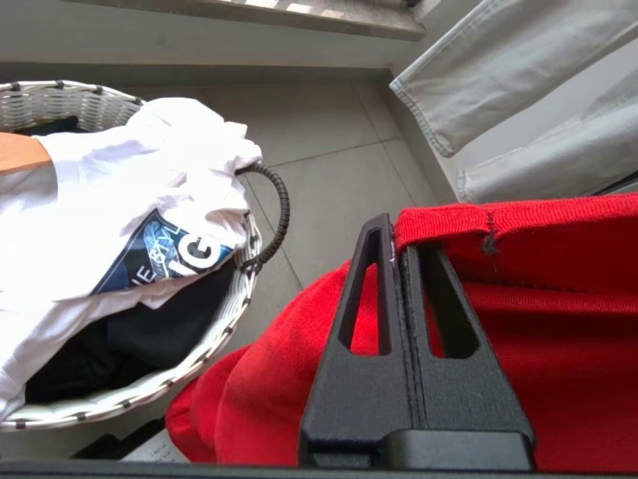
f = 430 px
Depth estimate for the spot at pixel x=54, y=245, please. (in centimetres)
Approx. 44.2 cm.
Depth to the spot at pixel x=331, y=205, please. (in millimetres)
Approx. 1204 mm.
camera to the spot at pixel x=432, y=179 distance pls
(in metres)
Approx. 1.551 m.
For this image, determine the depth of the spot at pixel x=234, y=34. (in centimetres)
Approx. 93.5 cm.
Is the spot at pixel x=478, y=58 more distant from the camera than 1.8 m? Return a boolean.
False
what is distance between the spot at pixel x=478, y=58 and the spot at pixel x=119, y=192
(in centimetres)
Approx. 62.3 cm.
